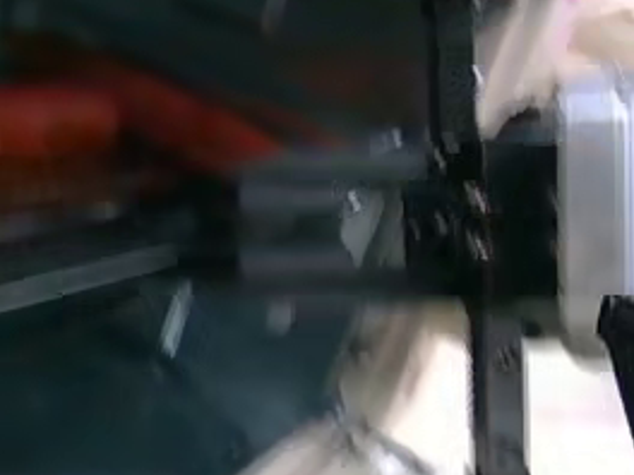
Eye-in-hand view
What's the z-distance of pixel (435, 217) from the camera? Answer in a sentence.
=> Pixel (435, 217) sits about 20.2 centimeters away.
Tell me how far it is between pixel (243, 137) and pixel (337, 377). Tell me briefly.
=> About 11.0 centimeters apart.
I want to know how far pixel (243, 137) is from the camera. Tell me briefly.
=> About 25.1 centimeters.
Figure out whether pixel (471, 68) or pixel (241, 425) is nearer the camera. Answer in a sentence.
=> Pixel (471, 68) is in front.
